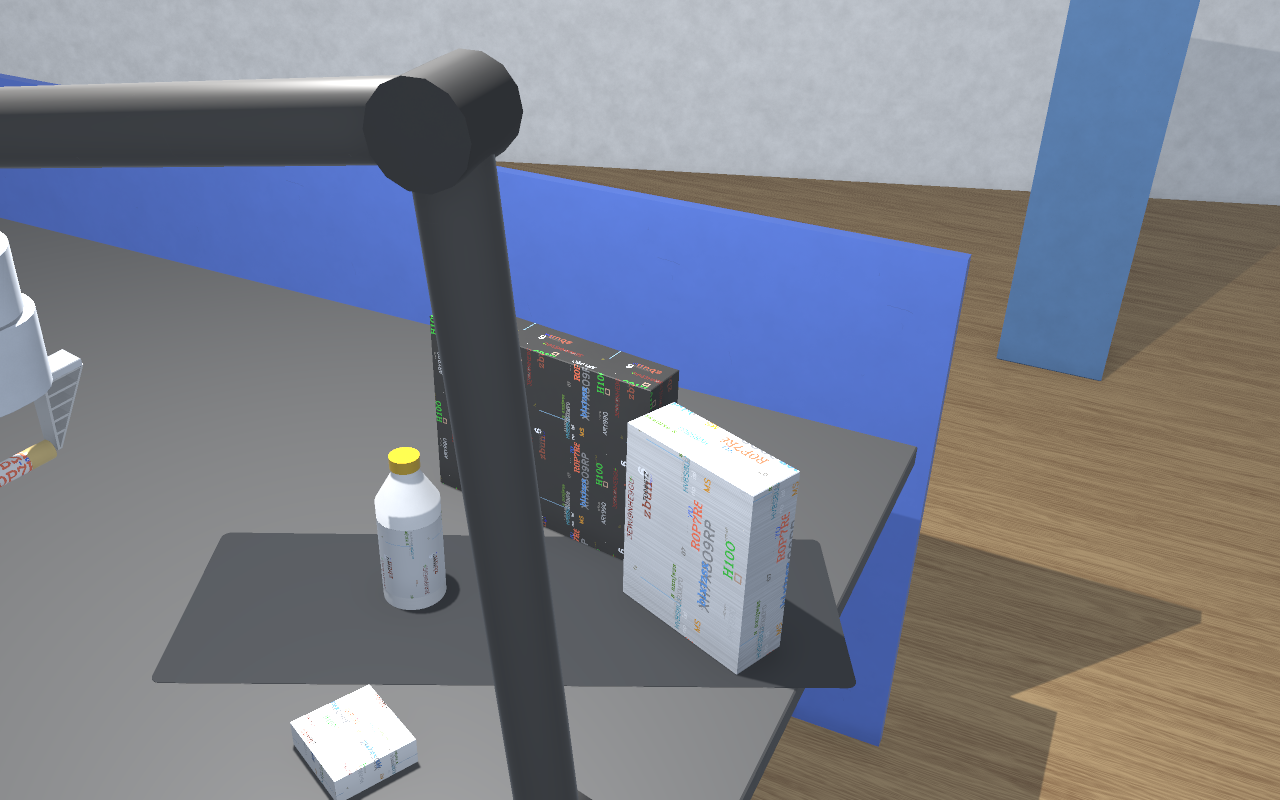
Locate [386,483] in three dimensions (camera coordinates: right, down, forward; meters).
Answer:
(-0.246, 0.081, 1.112)

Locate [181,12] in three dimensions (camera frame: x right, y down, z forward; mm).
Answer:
(-1670, -1412, 4166)

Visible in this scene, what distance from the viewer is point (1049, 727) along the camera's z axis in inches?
73.54

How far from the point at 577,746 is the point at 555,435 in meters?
0.342

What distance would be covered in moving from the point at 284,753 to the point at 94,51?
4036mm

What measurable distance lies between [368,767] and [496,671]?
0.329 metres

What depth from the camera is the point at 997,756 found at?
71.26 inches

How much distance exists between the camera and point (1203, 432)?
8.917 feet

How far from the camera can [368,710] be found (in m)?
0.999

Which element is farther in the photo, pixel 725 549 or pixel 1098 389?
pixel 1098 389

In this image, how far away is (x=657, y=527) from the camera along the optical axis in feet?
3.642

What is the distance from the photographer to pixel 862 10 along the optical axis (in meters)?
3.962

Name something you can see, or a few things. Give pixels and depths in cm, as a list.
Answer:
- bottle [410,534]: 111.3 cm

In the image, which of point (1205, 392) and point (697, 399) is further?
point (1205, 392)

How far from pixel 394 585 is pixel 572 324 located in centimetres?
65.7

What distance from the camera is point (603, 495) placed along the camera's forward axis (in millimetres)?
1215

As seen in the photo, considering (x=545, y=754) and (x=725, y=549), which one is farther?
(x=725, y=549)

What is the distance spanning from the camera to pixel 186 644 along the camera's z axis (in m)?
1.105
